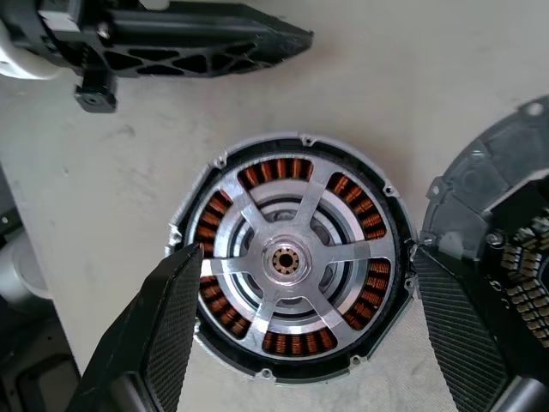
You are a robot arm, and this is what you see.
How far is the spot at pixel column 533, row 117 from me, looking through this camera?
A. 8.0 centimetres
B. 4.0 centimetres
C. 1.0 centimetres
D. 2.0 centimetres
A
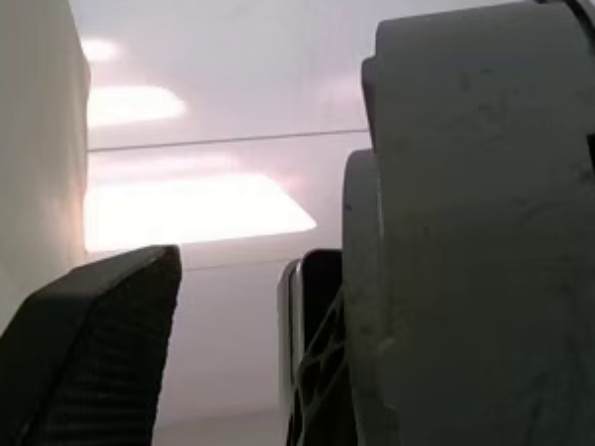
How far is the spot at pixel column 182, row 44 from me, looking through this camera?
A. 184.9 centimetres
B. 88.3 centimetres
B
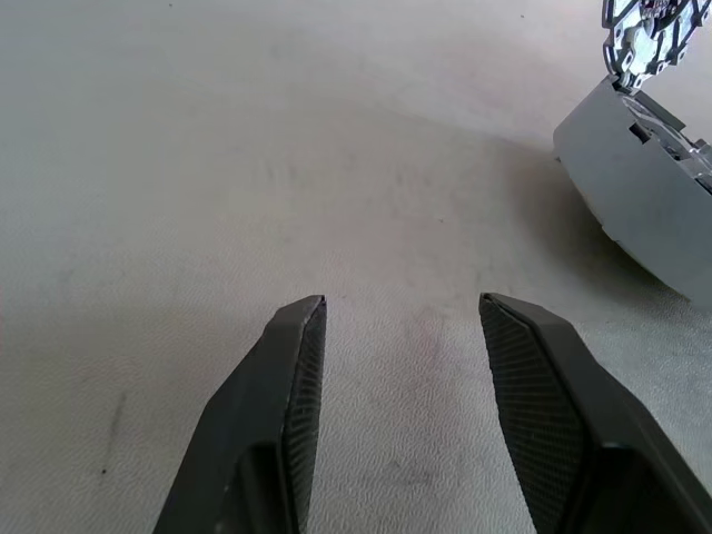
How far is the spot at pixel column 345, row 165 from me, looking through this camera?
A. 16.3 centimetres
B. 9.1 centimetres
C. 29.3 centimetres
A
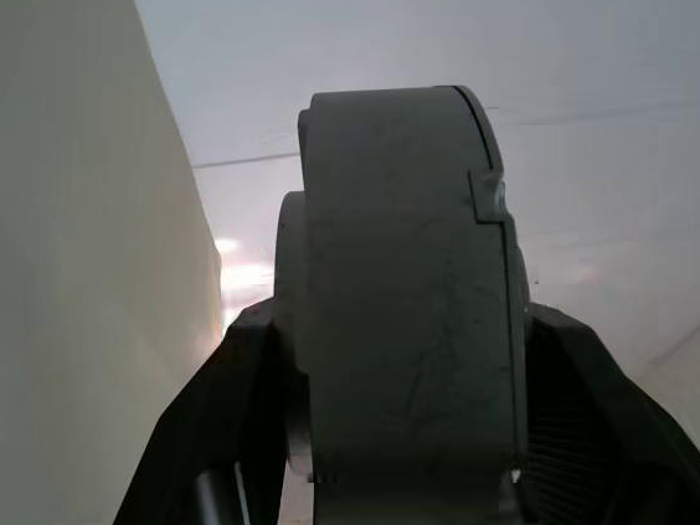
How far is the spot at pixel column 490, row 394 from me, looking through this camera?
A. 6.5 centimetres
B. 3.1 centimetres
A
